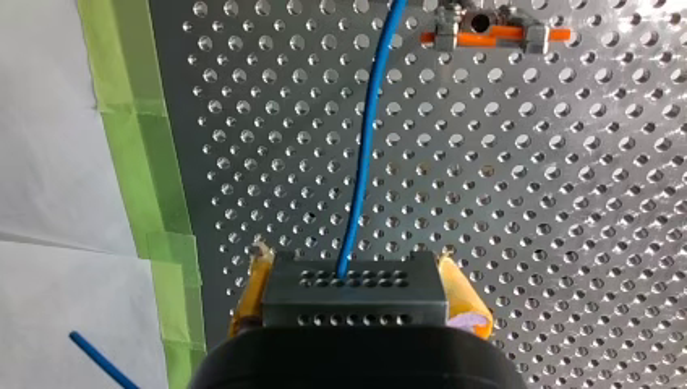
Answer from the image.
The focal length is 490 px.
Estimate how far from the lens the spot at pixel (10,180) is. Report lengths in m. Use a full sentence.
The range from the camera to the spot at pixel (10,180) is 0.384 metres.
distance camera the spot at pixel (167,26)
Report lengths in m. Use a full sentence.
The camera sees the spot at pixel (167,26) at a depth of 0.310 metres.
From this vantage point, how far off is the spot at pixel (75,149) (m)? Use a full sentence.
From the viewpoint of this photo, the spot at pixel (75,149) is 0.360 metres away.
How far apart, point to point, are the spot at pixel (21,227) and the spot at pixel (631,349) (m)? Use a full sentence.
Between the spot at pixel (21,227) and the spot at pixel (631,349), the distance is 0.485 metres.
